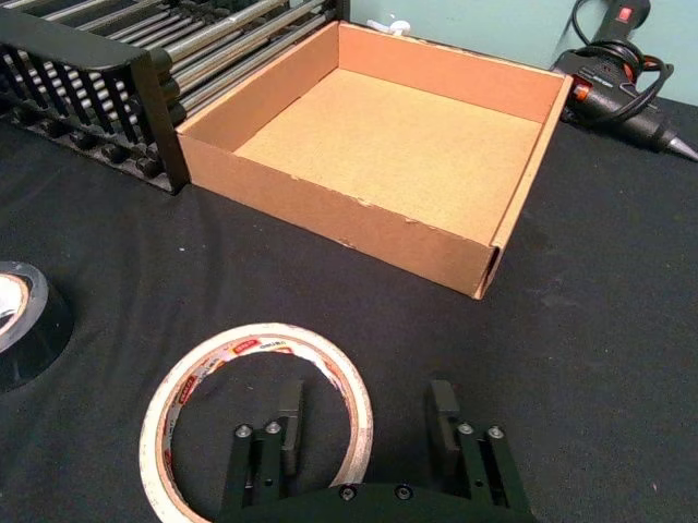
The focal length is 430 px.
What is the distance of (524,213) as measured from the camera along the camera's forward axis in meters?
0.271

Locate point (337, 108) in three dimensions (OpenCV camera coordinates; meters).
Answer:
(-0.011, -0.130, 0.348)

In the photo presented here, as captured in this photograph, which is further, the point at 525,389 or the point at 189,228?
the point at 189,228

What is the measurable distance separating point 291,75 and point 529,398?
0.935ft

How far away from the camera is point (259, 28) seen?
11.76 inches

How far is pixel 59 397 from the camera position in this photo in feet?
0.615

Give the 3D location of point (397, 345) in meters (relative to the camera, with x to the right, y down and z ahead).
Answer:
(0.022, 0.038, 0.207)

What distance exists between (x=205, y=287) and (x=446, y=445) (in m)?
0.145

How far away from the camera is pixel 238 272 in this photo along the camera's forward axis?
9.25 inches

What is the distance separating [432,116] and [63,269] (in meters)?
0.277

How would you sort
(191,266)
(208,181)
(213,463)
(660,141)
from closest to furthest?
1. (213,463)
2. (191,266)
3. (208,181)
4. (660,141)

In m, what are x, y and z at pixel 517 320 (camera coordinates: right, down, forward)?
(0.084, 0.027, 0.217)

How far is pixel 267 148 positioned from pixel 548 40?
28.9 cm

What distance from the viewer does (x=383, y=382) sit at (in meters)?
0.194

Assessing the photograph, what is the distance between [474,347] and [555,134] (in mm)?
212

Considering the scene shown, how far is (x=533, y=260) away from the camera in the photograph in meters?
0.244

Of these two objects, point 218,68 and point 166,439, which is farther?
point 218,68

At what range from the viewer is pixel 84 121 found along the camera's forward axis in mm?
289

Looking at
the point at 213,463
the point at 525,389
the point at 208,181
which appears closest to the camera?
the point at 213,463

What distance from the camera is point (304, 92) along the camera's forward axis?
363 mm

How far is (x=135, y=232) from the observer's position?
25.4 cm

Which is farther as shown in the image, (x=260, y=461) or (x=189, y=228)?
(x=189, y=228)

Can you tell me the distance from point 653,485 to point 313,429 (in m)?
0.136
